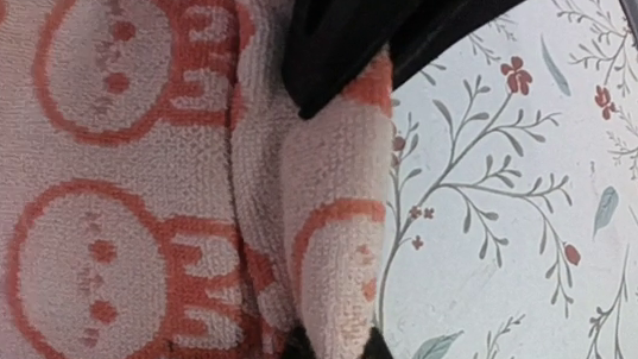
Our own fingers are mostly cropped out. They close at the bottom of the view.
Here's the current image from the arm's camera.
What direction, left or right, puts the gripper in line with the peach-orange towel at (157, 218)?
Left.
